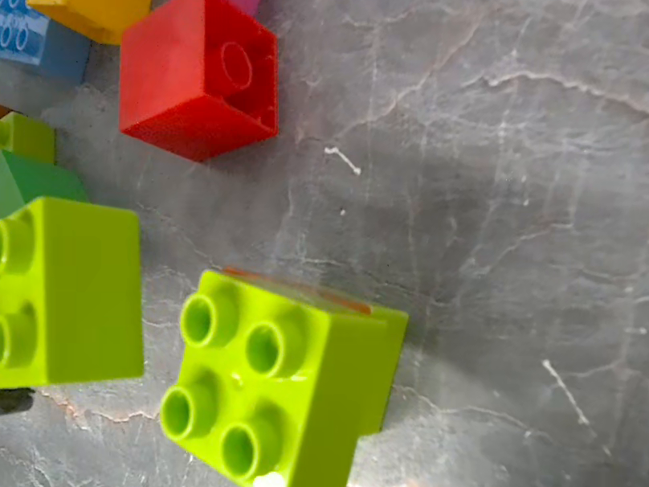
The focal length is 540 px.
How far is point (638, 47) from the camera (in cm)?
11.6
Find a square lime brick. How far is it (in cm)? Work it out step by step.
Pixel: (40, 282)
Endpoints: (28, 205), (33, 384)
Apparent span = sqrt((33 - 28)^2 + (384 - 205)^2) = 179 px
Actual span: about 3.0 cm
Depth = focal length * actual span / apparent span = 540 * 3.0 / 179 = 9.1 cm
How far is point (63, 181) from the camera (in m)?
0.23
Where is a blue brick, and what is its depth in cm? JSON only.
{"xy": [18, 34], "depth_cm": 22.7}
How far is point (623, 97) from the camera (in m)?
0.12
